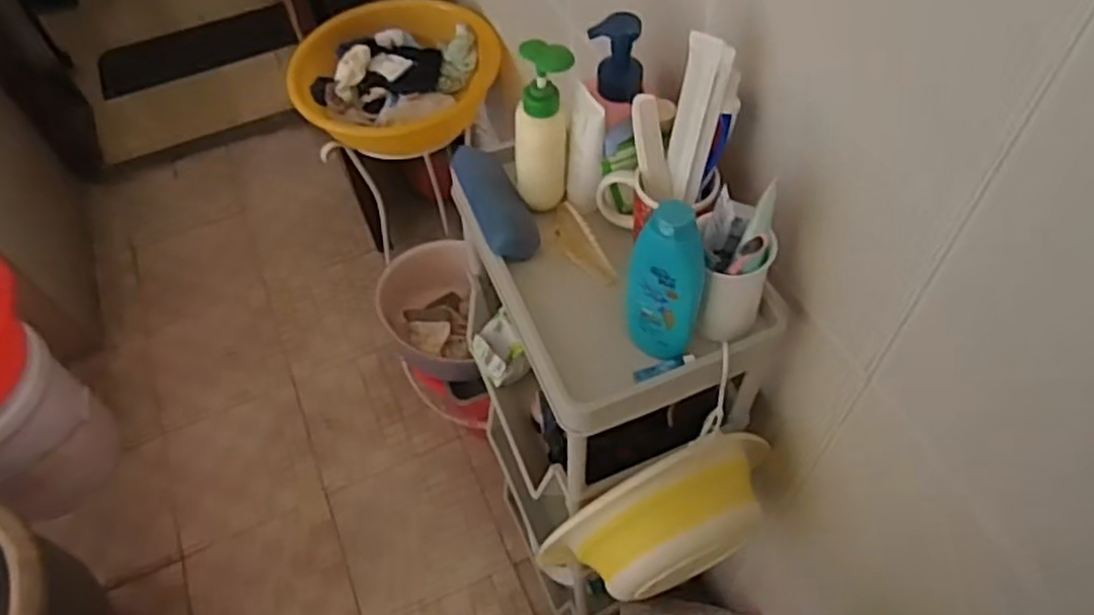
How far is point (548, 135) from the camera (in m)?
0.73
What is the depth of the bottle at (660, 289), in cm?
64.9
